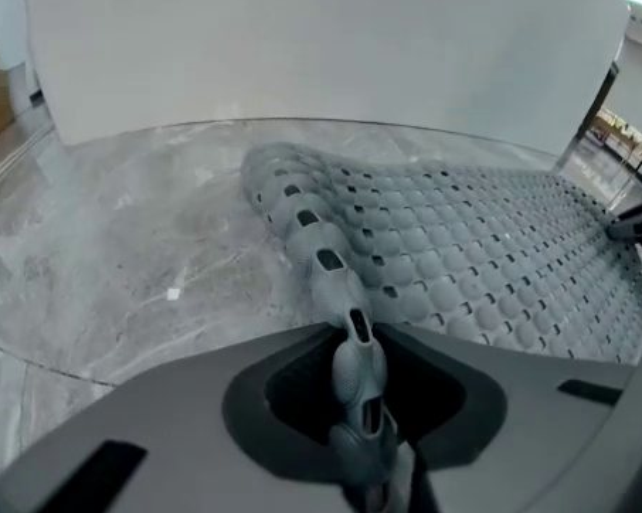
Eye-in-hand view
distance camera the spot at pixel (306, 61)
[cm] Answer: 24.9
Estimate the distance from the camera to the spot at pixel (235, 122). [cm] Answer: 31.1
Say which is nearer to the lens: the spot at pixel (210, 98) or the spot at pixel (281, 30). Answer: spot at pixel (281, 30)
